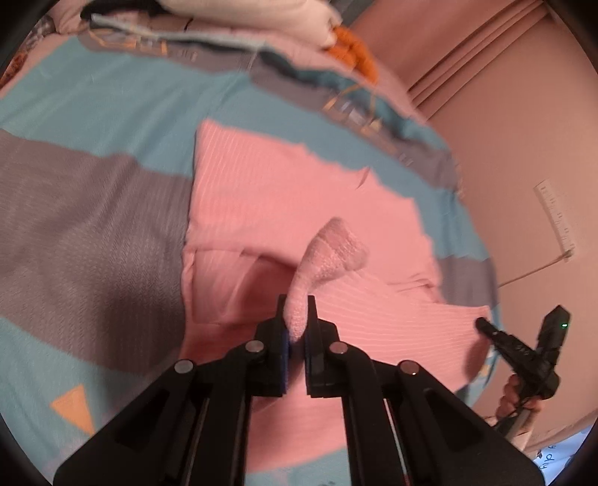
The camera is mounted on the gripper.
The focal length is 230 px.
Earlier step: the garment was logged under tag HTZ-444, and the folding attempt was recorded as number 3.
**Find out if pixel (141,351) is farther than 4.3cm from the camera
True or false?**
true

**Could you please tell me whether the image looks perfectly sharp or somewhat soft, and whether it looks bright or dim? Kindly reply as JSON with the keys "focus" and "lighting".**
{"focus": "somewhat soft", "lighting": "dim"}

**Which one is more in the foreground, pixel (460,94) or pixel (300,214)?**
pixel (300,214)

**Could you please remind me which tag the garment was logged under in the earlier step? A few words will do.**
Tag HTZ-444

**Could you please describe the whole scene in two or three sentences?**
A black gripper in the foreground holds up a fold of pink ribbed fabric that is lying on a bed with a blue and grey patterned cover. At the right, a hand holds another black gripper next to the fabric. Behind the bed there are pinkish curtains and a plain wall with a white power strip.

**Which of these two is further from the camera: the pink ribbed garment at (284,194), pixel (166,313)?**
the pink ribbed garment at (284,194)

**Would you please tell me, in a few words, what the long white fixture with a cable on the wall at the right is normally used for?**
Supplying power to plugged-in devices

